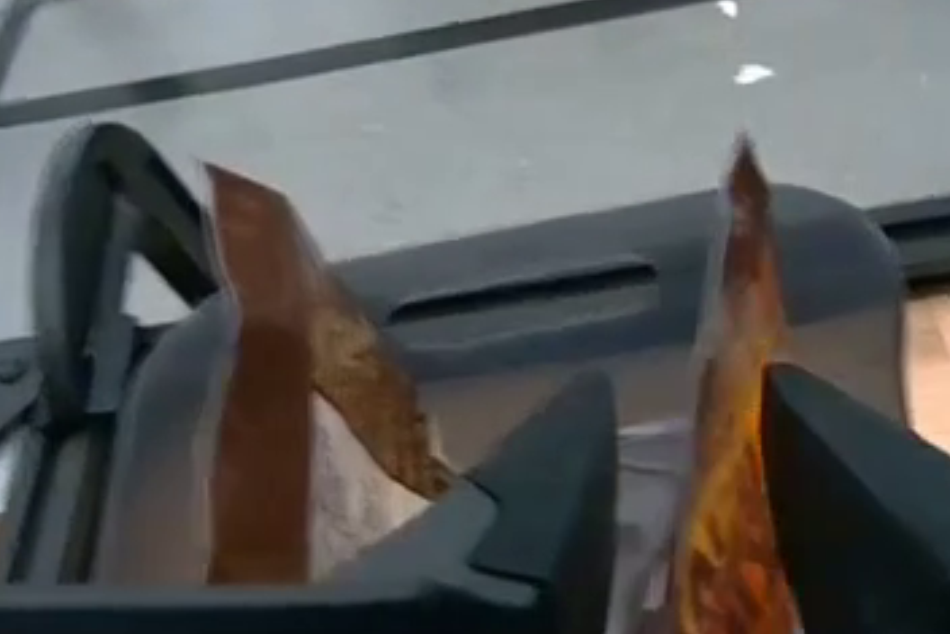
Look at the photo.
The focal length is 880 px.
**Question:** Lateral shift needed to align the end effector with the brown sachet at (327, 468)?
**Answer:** Estimate: 4.3cm to the left.

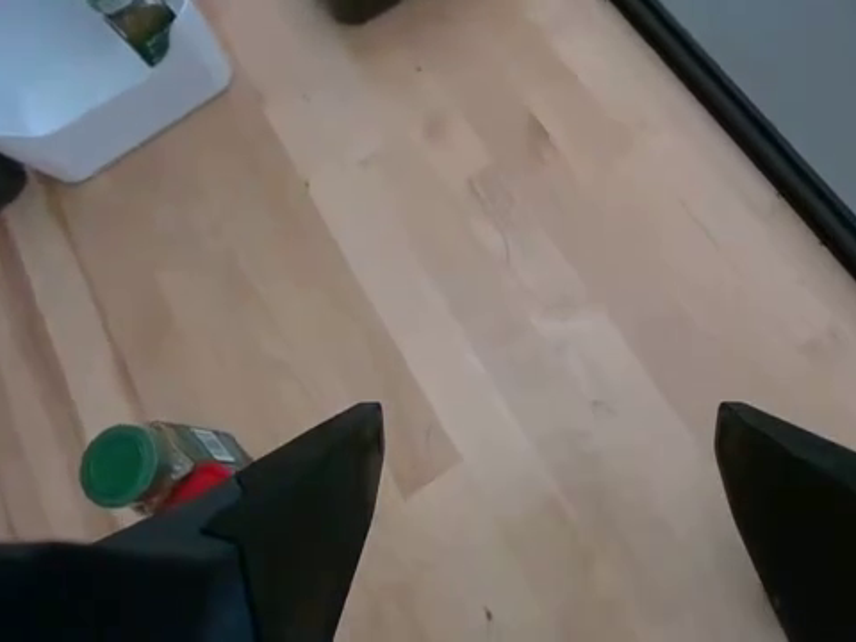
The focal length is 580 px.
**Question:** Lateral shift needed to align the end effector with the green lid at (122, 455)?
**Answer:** Estimate: 21.2cm to the left.

